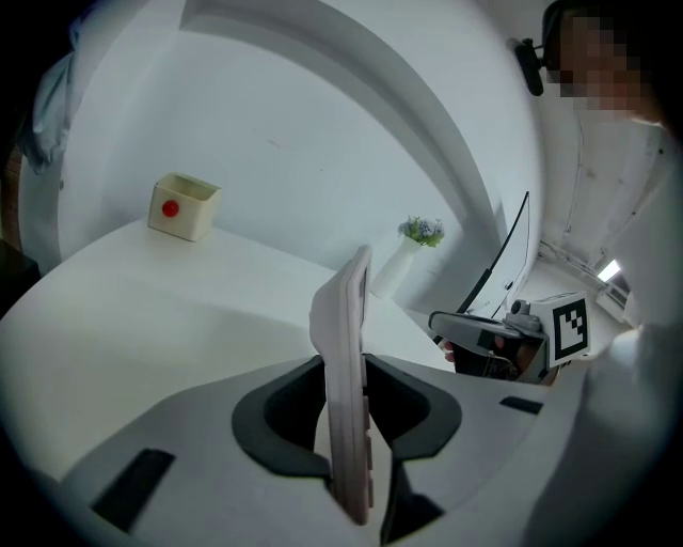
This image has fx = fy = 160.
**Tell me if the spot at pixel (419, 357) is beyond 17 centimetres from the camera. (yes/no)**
yes

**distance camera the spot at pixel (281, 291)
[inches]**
11.6 inches

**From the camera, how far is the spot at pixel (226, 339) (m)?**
0.149 metres

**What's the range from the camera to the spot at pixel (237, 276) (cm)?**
25.4 centimetres

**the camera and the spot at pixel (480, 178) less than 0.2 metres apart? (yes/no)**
no

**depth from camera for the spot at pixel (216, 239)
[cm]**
30.5 centimetres

